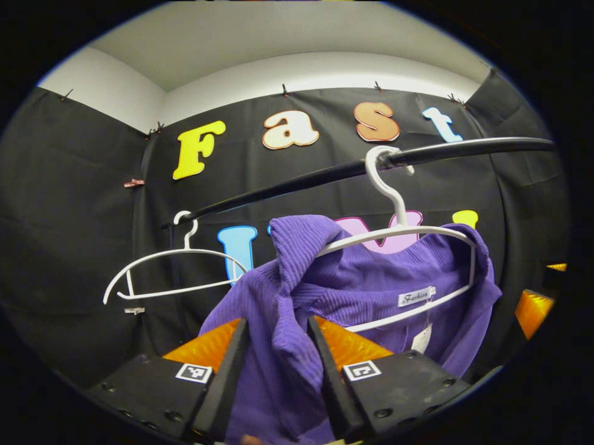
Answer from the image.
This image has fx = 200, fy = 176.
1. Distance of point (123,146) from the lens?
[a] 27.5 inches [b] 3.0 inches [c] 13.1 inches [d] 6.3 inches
[a] 27.5 inches
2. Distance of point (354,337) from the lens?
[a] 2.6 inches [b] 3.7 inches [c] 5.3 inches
[b] 3.7 inches
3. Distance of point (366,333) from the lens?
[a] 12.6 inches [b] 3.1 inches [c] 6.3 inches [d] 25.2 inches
[c] 6.3 inches
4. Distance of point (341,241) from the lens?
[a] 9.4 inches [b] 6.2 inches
[b] 6.2 inches
